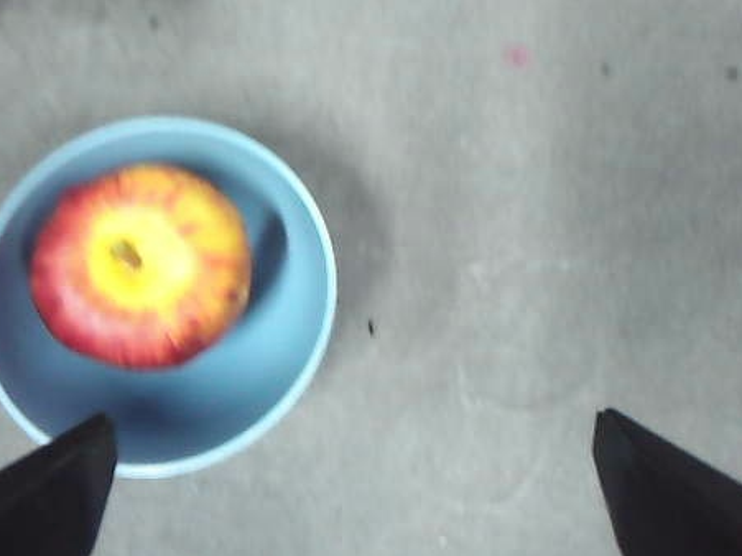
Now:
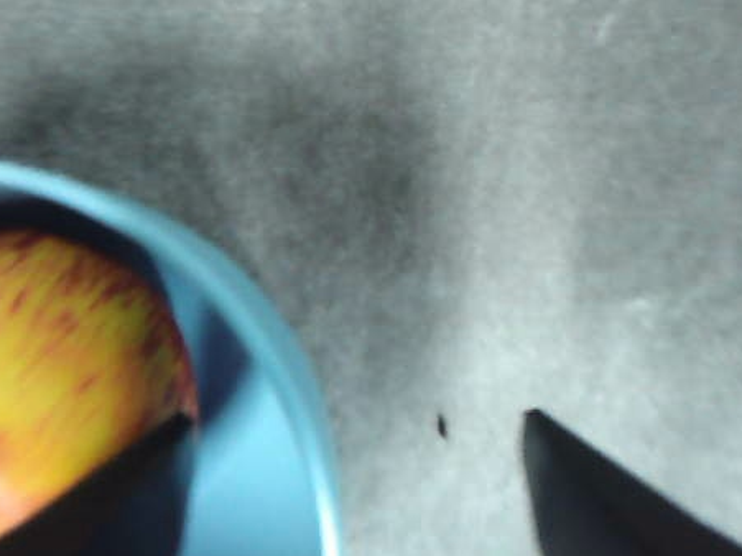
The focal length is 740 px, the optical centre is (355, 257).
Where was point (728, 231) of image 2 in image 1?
[515, 237]
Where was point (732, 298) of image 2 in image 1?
[517, 269]
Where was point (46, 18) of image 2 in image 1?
[193, 102]
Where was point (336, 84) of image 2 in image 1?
[336, 150]
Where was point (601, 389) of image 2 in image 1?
[454, 310]
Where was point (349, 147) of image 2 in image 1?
[339, 179]
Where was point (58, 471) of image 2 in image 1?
[218, 245]
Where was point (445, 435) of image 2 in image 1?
[372, 333]
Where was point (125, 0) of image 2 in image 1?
[237, 100]
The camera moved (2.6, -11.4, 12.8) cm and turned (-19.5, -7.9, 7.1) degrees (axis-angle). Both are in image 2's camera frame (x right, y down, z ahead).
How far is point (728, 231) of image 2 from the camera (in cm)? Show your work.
Same point in image 1: (515, 237)
Lens distortion: small
Without the rotation = (515, 237) rotated by (19.5, 7.9, -7.1) degrees = (623, -64)
Parallax in y = -64 - 231 = -295 px
Pixels from centre = -64 - 257 = -321 px
Depth = (focal length * move down - pixels from centre * move ahead) / parallax = (740 * (-11.4) - (-321) * 12.8) / (-295) = (-8436 - (-4108.8)) / (-295) = -4327.2 / (-295) = 14.7 cm
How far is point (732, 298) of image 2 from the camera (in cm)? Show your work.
Same point in image 1: (517, 269)
Lens distortion: small
Without the rotation = (517, 269) rotated by (19.5, 7.9, -7.1) degrees = (626, -26)
Parallax in y = -26 - 298 = -324 px
Pixels from centre = -26 - 257 = -283 px
Depth = (focal length * move down - pixels from centre * move ahead) / parallax = (740 * (-11.4) - (-283) * 12.8) / (-324) = (-8436 - (-3622.4)) / (-324) = -4813.6 / (-324) = 14.9 cm
